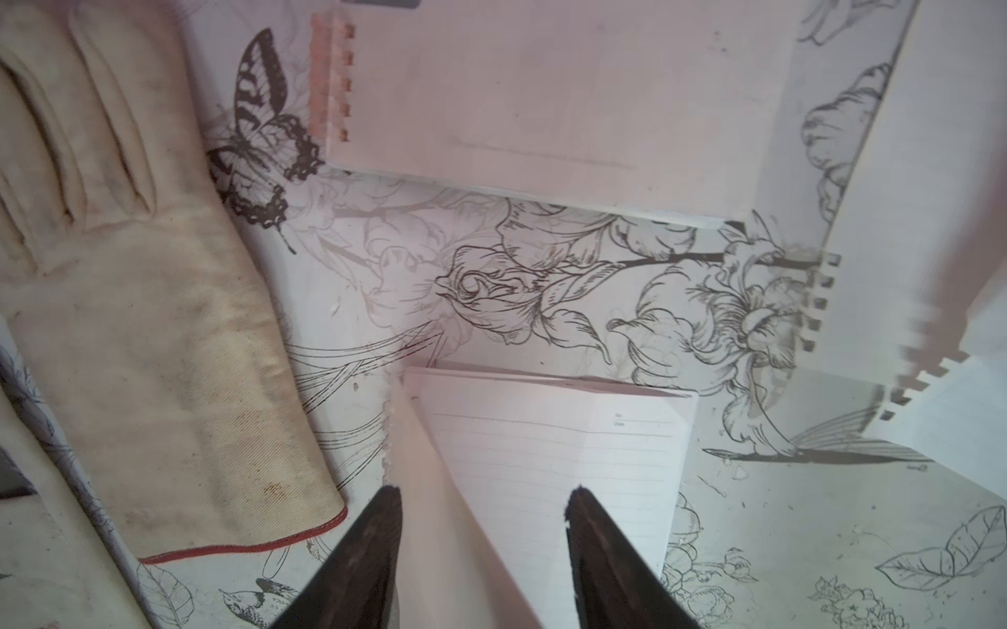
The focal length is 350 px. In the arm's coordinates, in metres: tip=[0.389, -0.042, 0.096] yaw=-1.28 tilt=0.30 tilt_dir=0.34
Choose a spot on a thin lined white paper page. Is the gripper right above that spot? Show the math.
Thin lined white paper page: pixel (545, 462)
Where the gripper would land: (490, 383)
Gap right in the picture: about 0.029 m
Gap up in the picture: about -0.041 m
Picture right, in the arm's axes = (cos(yaw), sin(yaw)) = (cos(-1.28), sin(-1.28)) = (0.287, -0.958)
Picture up, in the arm's axes = (-sin(yaw), cos(yaw)) = (0.958, 0.287)
Move = gap right * picture right + gap up * picture up = 0.029 * (0.287, -0.958) + (-0.041) * (0.958, 0.287) = (-0.031, -0.040) m
Goal = tip + move = (0.389, -0.042) + (-0.031, -0.040) = (0.358, -0.082) m
Distance to move = sqrt((-0.031)^2 + (-0.040)^2) = 0.051 m
Lined up (within 0.02 m)? 0.051 >= 0.02, so no
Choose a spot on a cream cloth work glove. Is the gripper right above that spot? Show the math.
Cream cloth work glove: pixel (136, 272)
Where the gripper would land: (490, 383)
Gap right in the picture: about -0.152 m
Gap up in the picture: about 0.055 m
Picture right, in the arm's axes = (cos(yaw), sin(yaw)) = (cos(-1.28), sin(-1.28)) = (0.287, -0.958)
Picture up, in the arm's axes = (-sin(yaw), cos(yaw)) = (0.958, 0.287)
Move = gap right * picture right + gap up * picture up = -0.152 * (0.287, -0.958) + 0.055 * (0.958, 0.287) = (0.009, 0.161) m
Goal = tip + move = (0.389, -0.042) + (0.009, 0.161) = (0.398, 0.119) m
Distance to move = sqrt(0.009^2 + 0.161^2) = 0.161 m
Lined up (within 0.02 m)? 0.161 >= 0.02, so no
